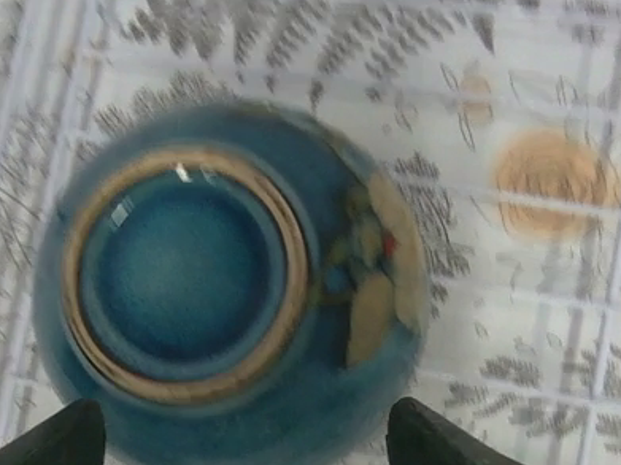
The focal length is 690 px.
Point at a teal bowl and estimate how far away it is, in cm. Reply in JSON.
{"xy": [234, 281], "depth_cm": 15.6}
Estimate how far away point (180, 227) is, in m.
0.159
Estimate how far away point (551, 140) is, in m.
0.242
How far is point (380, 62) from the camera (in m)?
0.254
